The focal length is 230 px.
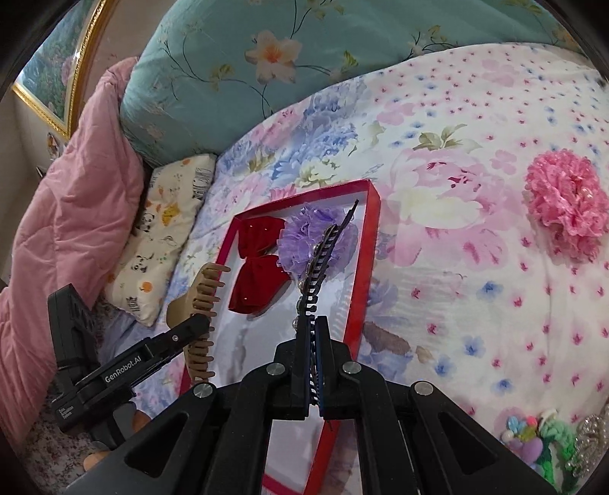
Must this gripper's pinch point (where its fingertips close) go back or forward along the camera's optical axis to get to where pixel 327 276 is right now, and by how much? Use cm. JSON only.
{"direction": "forward", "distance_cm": 8.9}

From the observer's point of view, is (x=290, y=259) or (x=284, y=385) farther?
(x=290, y=259)

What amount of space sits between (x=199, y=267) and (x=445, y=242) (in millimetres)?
379

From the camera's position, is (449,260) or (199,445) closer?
(199,445)

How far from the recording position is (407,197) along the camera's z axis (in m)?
0.202

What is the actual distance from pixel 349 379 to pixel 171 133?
638mm

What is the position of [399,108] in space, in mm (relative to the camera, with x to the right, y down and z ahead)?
(120, -204, 249)

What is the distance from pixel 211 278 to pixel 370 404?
187mm

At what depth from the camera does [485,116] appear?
7.00 inches

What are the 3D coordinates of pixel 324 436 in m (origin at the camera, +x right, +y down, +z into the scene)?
(0.011, 0.120, 0.129)

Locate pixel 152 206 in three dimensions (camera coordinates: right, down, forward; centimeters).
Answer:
(-44.5, -15.7, 54.8)

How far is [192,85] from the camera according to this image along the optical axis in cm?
32.7

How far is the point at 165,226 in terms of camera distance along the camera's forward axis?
0.512m

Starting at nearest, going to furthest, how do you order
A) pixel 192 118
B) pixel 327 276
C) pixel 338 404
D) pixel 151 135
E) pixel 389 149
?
1. pixel 338 404
2. pixel 327 276
3. pixel 389 149
4. pixel 192 118
5. pixel 151 135

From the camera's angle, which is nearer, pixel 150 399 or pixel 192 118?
pixel 150 399

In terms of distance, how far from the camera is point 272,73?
1.002ft

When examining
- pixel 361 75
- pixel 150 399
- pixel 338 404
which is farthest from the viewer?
pixel 150 399

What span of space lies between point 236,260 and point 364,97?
1.001 ft

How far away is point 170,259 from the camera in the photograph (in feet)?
1.521

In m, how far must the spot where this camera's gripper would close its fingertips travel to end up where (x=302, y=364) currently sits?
0.046

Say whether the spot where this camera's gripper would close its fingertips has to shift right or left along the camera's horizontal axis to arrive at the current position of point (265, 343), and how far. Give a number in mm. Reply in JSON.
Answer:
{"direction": "left", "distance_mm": 45}

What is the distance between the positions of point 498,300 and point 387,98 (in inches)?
11.55

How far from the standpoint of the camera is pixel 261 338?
0.235 m

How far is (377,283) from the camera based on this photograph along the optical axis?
0.186m

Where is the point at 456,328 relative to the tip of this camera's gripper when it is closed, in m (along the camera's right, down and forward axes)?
(0.101, 0.010, 0.005)

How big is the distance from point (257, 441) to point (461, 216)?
0.200 metres

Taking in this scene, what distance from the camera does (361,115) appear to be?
0.286 metres
